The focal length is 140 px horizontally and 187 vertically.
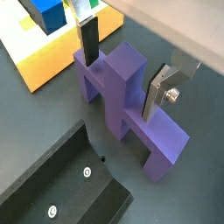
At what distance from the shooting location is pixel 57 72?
0.253m

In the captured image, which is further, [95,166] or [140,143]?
[140,143]

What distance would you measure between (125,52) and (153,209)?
14.3 centimetres

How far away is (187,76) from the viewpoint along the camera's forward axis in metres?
0.092

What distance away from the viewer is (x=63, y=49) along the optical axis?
23.8cm

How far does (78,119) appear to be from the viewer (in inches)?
8.60

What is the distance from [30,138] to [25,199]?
7.4 cm

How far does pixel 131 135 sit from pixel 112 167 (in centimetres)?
4.7

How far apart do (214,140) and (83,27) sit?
0.724 feet

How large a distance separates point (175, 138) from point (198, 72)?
18.8 cm

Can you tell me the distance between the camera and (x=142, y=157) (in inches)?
7.63

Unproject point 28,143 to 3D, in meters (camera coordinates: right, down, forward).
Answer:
(-0.120, 0.035, 0.201)

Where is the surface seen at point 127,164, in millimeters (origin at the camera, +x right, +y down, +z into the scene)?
(25, 55, 189)

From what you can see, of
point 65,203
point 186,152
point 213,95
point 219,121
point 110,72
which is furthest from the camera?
point 213,95

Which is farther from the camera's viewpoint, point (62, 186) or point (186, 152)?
point (186, 152)

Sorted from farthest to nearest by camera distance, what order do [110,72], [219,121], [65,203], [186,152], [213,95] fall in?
1. [213,95]
2. [219,121]
3. [186,152]
4. [65,203]
5. [110,72]

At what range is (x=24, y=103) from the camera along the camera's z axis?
0.231 metres

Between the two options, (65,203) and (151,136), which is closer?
(151,136)

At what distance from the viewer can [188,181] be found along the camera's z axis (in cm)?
18.0

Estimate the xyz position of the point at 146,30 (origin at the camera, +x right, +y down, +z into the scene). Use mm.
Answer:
(87, -142, 318)

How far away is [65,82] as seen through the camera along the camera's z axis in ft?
0.821

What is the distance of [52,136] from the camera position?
206mm

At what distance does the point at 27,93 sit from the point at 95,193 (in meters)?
0.176
